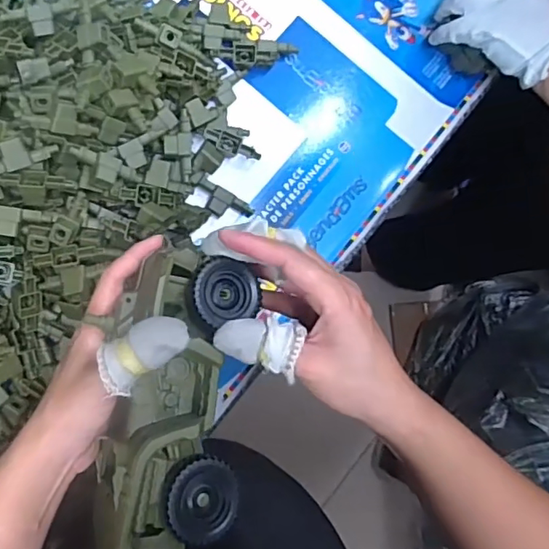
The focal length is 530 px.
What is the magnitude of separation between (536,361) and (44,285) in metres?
0.80

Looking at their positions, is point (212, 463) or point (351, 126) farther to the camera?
point (351, 126)

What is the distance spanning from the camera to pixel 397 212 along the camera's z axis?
4.463 ft

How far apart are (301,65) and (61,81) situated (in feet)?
0.83

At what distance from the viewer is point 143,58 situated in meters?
0.47

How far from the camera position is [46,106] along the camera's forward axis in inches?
16.26

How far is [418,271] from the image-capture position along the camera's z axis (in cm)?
140.8

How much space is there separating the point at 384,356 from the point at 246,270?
90 mm

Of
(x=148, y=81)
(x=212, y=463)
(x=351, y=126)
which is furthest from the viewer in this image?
(x=351, y=126)

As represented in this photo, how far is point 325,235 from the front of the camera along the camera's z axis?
55.4cm

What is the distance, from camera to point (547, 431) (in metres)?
0.91

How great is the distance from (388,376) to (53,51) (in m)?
0.38

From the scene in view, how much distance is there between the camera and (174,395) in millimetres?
319

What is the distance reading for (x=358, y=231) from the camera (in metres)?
0.56

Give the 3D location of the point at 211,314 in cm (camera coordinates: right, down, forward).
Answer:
(-4.0, 2.1, 30.5)

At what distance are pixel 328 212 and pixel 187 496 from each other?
0.34 metres

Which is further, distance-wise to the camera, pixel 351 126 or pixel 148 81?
pixel 351 126

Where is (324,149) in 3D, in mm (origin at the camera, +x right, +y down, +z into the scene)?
(46, -133, 557)

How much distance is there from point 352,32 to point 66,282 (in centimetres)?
39.4

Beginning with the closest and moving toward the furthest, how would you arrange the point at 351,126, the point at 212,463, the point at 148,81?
the point at 212,463 < the point at 148,81 < the point at 351,126

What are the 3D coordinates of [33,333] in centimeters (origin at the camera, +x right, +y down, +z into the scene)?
(-21.8, 5.1, 44.7)

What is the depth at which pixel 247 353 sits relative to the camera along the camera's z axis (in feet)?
0.98
